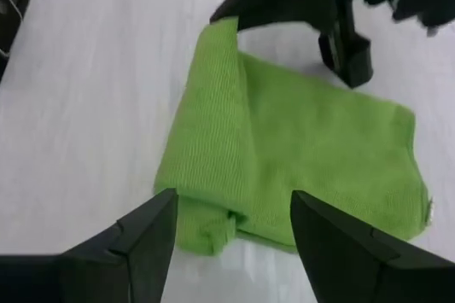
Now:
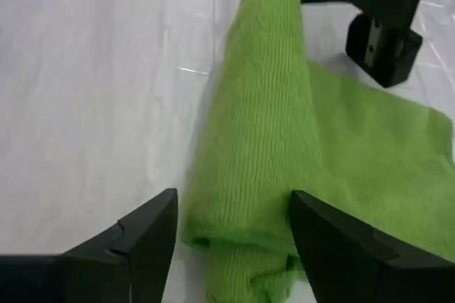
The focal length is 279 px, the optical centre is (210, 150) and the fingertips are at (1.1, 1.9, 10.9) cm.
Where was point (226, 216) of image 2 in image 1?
[185, 181]
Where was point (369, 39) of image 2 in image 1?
[331, 48]
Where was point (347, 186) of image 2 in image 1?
[304, 172]
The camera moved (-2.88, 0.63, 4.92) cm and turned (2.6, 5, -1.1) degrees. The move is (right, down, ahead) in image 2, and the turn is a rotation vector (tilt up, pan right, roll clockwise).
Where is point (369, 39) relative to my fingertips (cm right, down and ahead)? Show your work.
Match in image 1: (331, 48)
Lens distortion: small
Corrected for the turn = (331, 48) rotated by (-2.6, -5, 1.1) degrees = (303, 67)
Parallax in x = 303 - 369 = -66 px
Pixels from centre = 303 - 210 = 93 px
Depth = (focal length * move right - pixels from centre * move ahead) / parallax = (279 * (-2.88) - 93 * 4.92) / (-66) = (-803.52 - 457.56) / (-66) = -1261.08 / (-66) = 19.1 cm
Right of the camera ≈ 11.0 cm
Down from the camera ≈ -7.7 cm
From the fingertips = (right, down, depth) - fingertips = (11.0, -7.7, 19.1) - (1.1, 1.9, 10.9) = (9.9, -9.6, 8.2) cm
Between the fingers? no
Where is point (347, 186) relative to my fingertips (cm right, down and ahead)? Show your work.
Match in image 1: (304, 172)
Lens distortion: small
Corrected for the turn = (304, 172) rotated by (-2.6, -5, 1.1) degrees = (277, 186)
Parallax in x = 277 - 347 = -70 px
Pixels from centre = 277 - 210 = 67 px
Depth = (focal length * move right - pixels from centre * move ahead) / parallax = (279 * (-2.88) - 67 * 4.92) / (-70) = (-803.52 - 329.64) / (-70) = -1133.16 / (-70) = 16.2 cm
Right of the camera = (x - centre x) * depth / focal length = (347 - 210) * 16.2 / 279 = 8.0 cm
Down from the camera = (y - centre y) * depth / focal length = (186 - 150) * 16.2 / 279 = 2.1 cm
From the fingertips = (right, down, depth) - fingertips = (8.0, 2.1, 16.2) - (1.1, 1.9, 10.9) = (6.9, 0.2, 5.3) cm
Between the fingers? no
